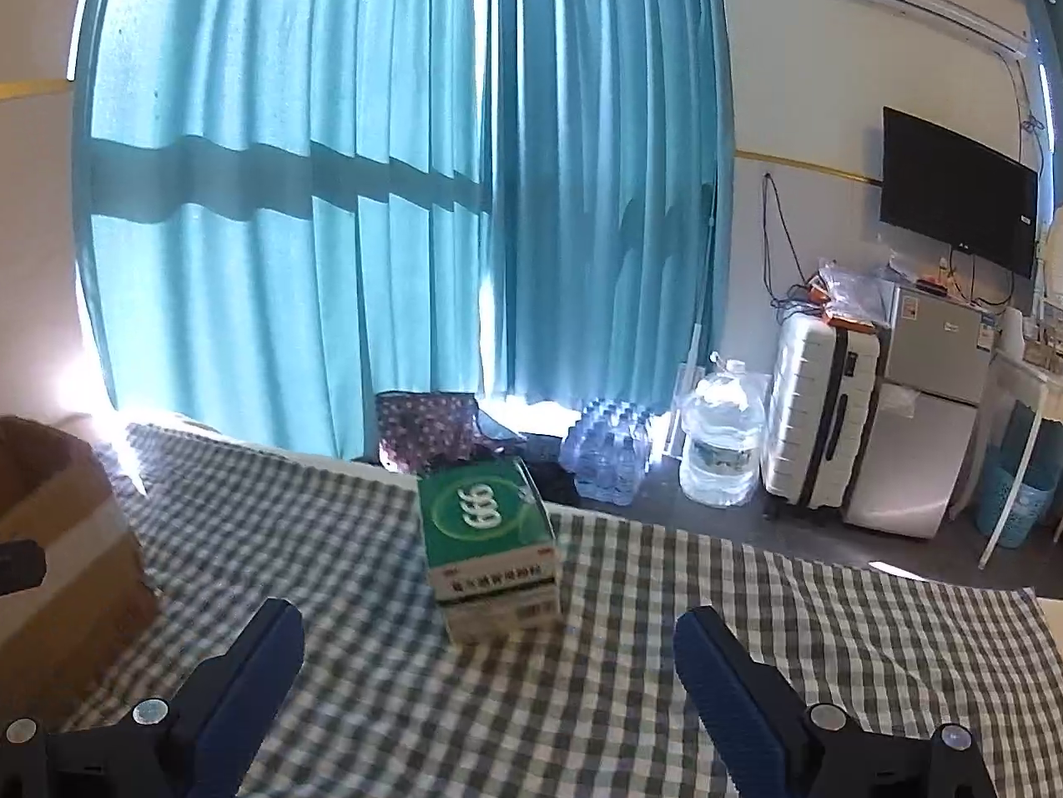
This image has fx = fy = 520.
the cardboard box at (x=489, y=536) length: 112 millimetres.
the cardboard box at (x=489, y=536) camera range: 288 millimetres.
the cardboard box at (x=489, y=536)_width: 71 millimetres.
